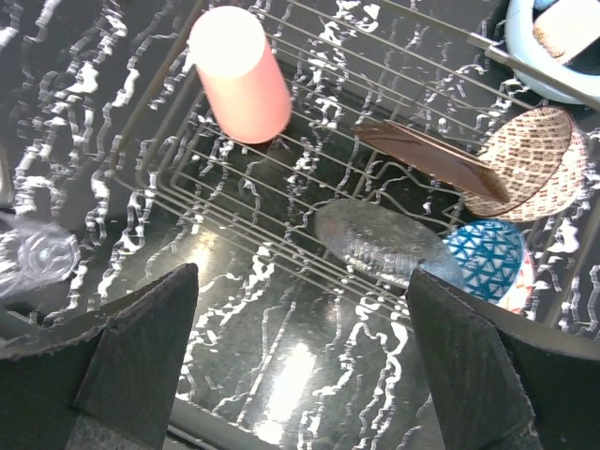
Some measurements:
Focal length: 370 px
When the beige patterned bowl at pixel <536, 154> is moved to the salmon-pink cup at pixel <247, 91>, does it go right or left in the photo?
left

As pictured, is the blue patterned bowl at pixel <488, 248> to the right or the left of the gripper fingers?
right

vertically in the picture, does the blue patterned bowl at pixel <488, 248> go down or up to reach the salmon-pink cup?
up

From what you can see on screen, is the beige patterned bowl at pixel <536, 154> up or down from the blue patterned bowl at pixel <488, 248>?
up

